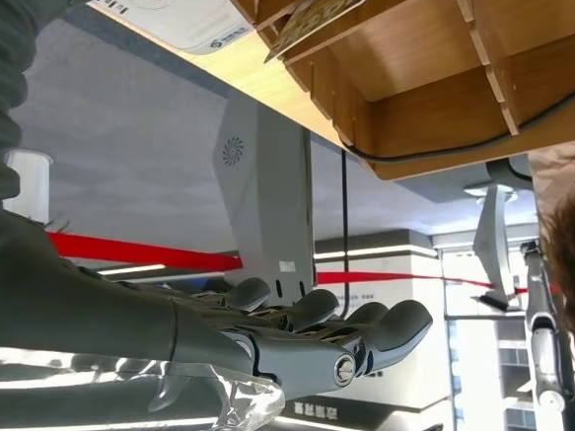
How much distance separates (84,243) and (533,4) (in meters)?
0.934

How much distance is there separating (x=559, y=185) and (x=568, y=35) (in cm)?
67.3

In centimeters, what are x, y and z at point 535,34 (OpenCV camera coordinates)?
(13.3, -9.7, 22.2)

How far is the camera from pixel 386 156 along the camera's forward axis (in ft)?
0.896

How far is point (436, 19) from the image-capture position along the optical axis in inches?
8.99

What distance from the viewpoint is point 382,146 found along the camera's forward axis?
0.908 ft

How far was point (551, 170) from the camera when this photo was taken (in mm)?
781

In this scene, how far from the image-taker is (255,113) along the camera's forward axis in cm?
122.7

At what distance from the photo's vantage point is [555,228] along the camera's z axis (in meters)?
0.771

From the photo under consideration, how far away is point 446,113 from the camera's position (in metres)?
0.255

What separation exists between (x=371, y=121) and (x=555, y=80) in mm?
109

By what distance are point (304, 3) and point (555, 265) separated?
2.505 ft

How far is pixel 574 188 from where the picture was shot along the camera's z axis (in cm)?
76.6

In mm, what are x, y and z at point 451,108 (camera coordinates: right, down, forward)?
(100, -65, 254)

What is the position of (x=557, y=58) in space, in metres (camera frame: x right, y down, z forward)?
(0.145, -0.084, 0.220)

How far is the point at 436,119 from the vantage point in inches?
10.18

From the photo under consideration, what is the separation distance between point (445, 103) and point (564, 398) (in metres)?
1.712
